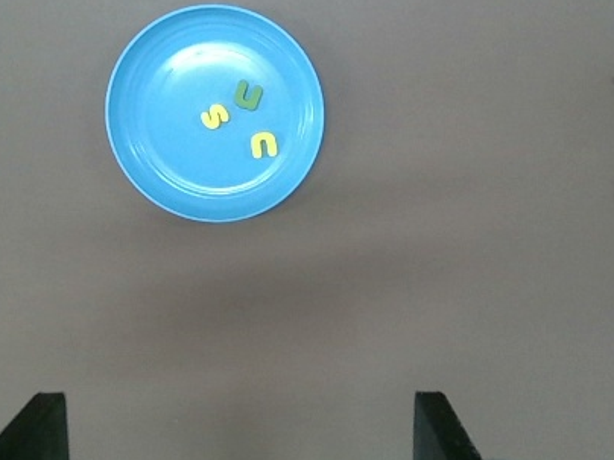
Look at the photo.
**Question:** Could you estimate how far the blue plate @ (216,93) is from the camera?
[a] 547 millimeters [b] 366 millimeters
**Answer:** [a] 547 millimeters

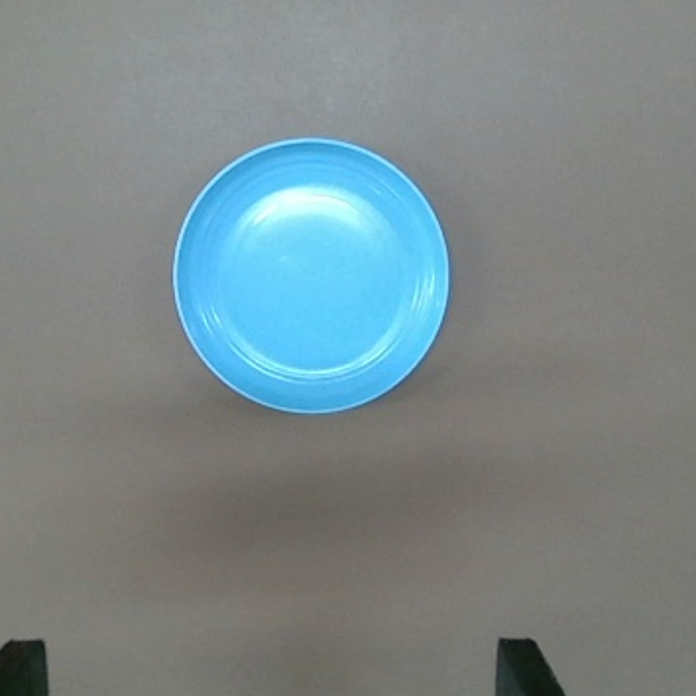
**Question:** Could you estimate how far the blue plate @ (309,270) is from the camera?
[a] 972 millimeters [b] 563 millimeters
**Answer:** [b] 563 millimeters

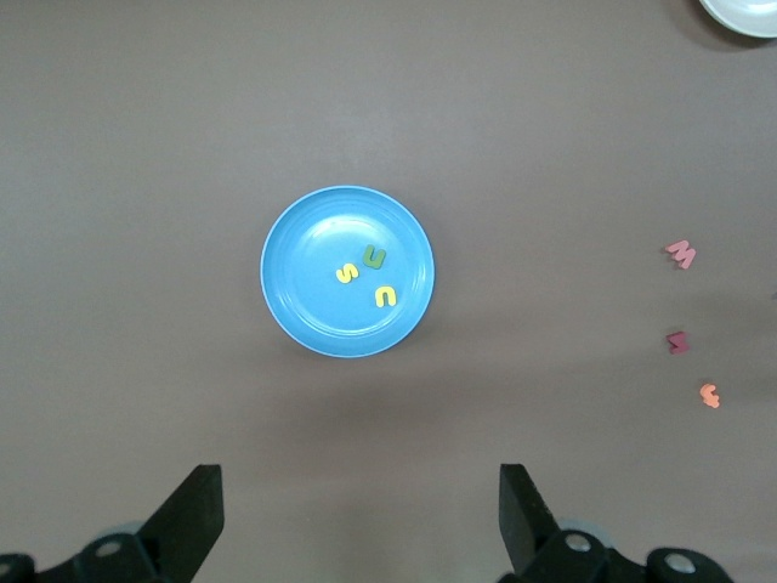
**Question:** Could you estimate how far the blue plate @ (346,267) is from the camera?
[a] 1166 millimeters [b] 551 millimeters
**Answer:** [b] 551 millimeters

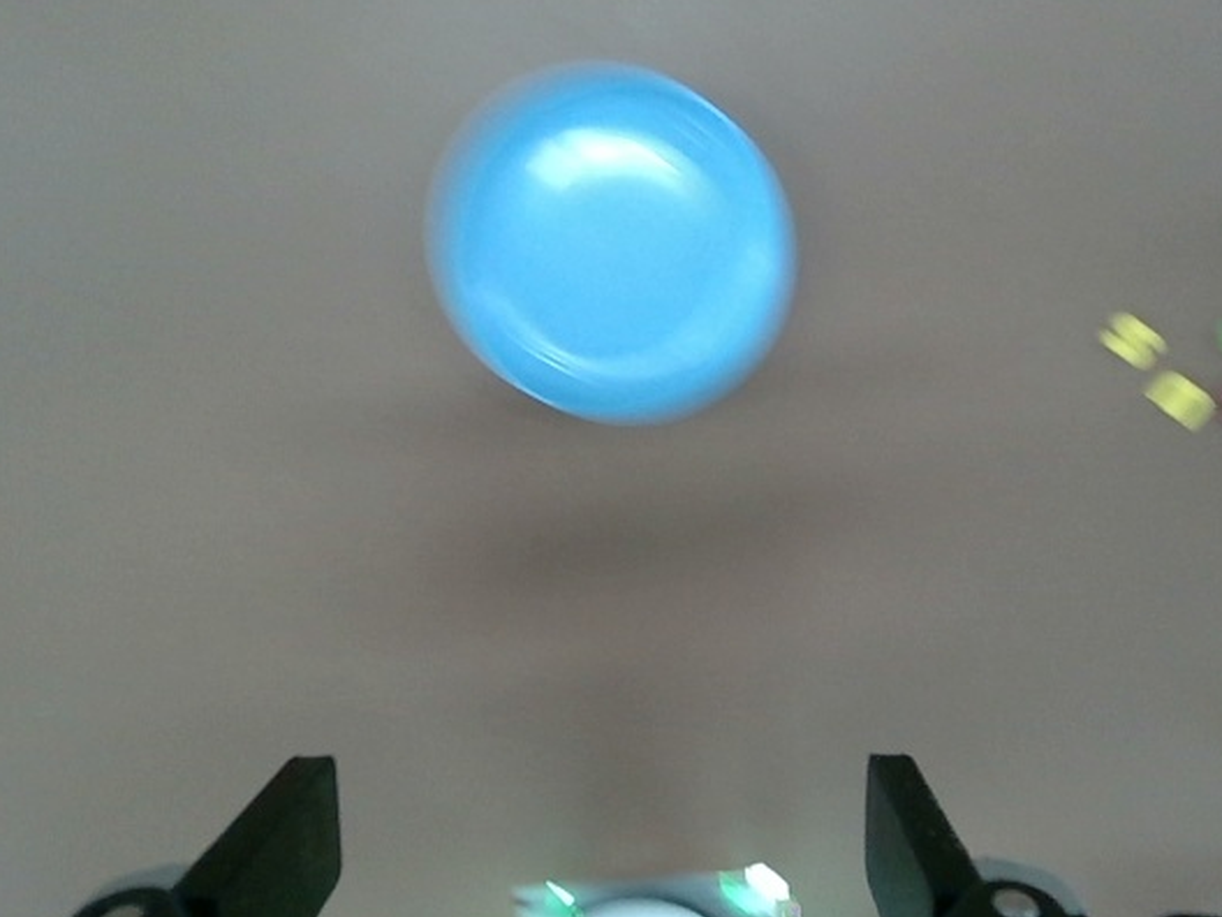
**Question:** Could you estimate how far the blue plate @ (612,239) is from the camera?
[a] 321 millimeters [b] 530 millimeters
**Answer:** [b] 530 millimeters

